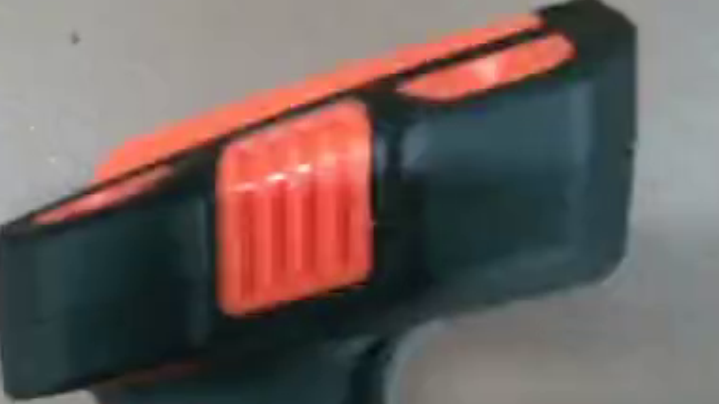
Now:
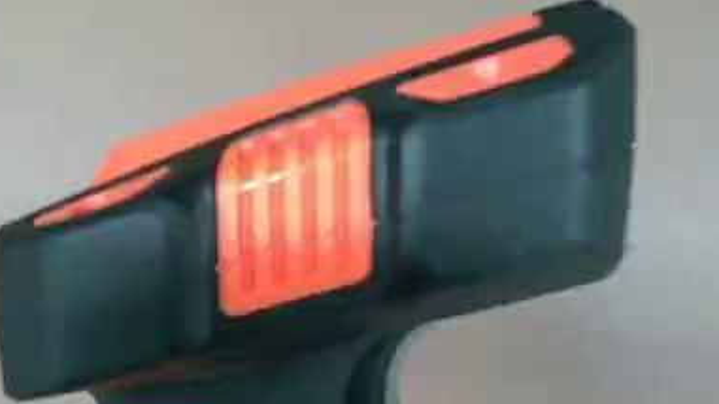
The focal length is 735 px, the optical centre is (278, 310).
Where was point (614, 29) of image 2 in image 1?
on the gripper
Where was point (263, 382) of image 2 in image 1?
moved
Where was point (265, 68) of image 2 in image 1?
out of view
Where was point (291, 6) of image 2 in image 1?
out of view
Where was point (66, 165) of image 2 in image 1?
out of view
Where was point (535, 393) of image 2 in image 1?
out of view
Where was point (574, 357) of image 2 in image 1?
out of view
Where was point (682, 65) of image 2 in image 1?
out of view
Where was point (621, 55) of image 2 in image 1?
on the gripper
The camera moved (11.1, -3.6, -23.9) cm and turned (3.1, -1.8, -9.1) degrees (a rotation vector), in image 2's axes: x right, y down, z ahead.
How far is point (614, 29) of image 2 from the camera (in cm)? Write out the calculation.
Match in image 1: it moves with the camera, so can't triangulate
Estimated depth ≈ 9.0 cm
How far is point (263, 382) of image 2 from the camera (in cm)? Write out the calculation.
Match in image 1: it moved, so can't triangulate
Estimated depth ≈ 11.2 cm
